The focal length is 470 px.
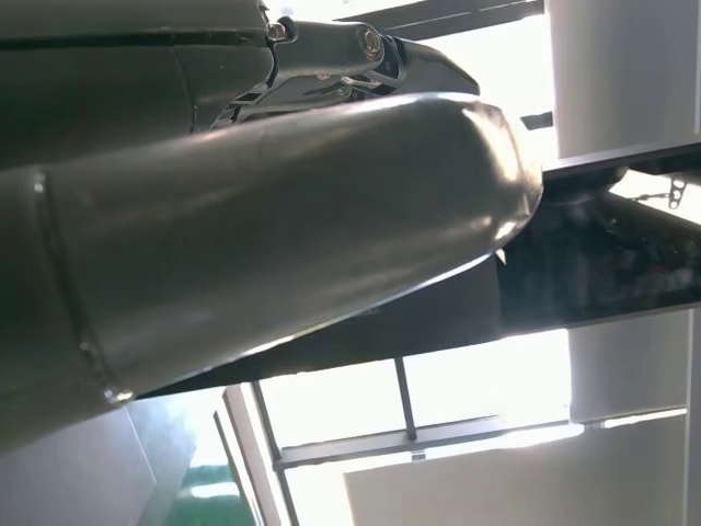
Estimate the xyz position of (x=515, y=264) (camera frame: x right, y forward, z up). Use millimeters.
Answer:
(139, 402, -1)

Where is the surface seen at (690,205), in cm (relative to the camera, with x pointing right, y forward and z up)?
(27.5, 38.3, 4.7)

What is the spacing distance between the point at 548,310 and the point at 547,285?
0.023 metres

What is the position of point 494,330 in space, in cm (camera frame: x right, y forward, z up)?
(12.7, 41.9, -6.0)

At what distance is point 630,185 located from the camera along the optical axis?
1.249ft

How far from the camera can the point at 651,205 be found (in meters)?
0.384

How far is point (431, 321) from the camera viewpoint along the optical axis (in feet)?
1.380

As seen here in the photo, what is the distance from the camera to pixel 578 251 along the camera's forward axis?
1.303ft

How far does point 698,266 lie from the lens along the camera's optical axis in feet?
1.302

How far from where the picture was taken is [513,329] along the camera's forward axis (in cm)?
41.8

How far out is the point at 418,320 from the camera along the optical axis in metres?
0.421

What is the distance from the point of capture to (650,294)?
1.329 feet

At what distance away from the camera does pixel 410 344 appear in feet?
1.409
